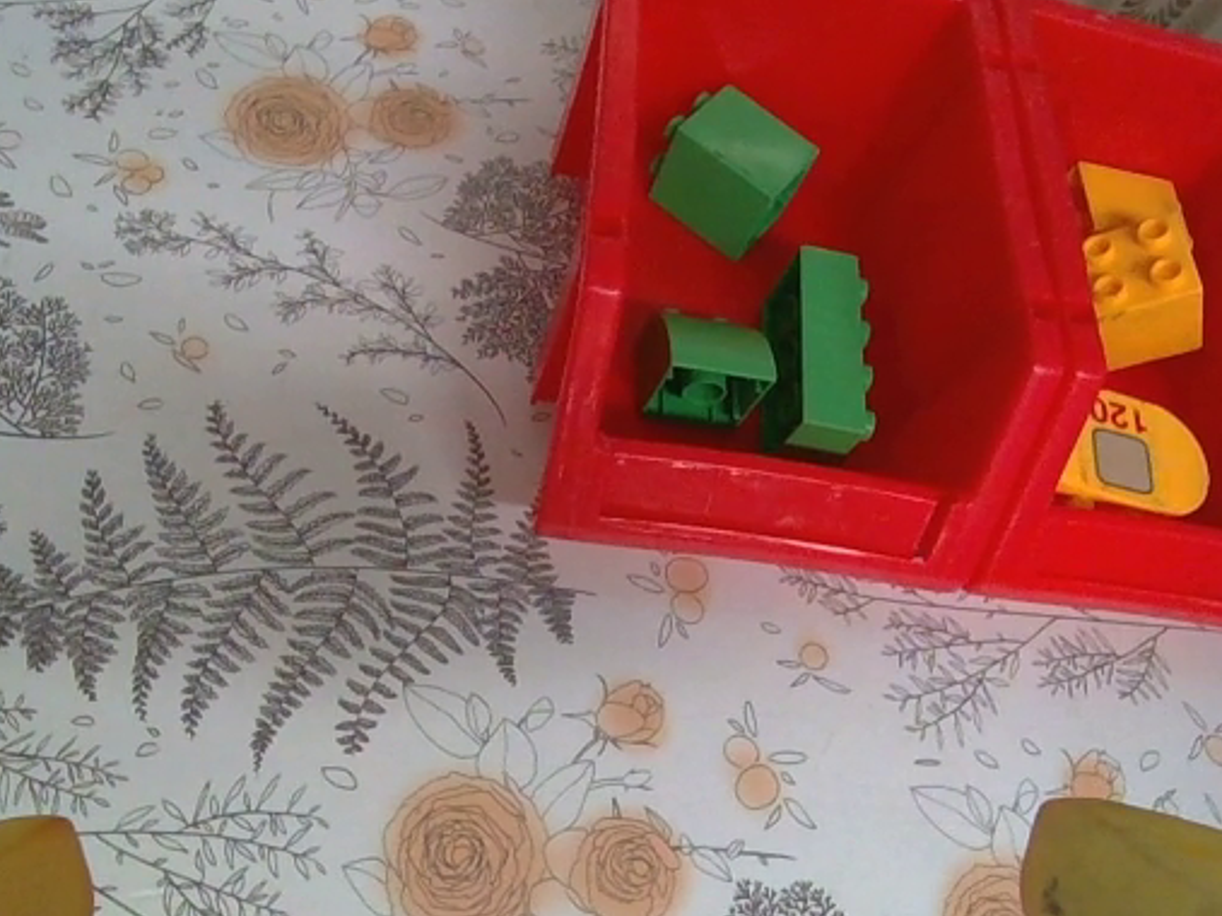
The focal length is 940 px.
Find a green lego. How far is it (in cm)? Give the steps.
Position in the image: (733, 167)
Opposite edges: (668, 126), (781, 208)
Size in pixels = √((781 − 668)² + (208 − 126)²) = 140 px
Actual size ≈ 4.4 cm
Depth = focal length × actual size / size in pixels = 940 × 4.4 / 140 = 29.5 cm
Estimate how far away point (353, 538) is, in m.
0.258
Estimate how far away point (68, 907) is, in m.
0.092
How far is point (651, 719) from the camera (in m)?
0.254
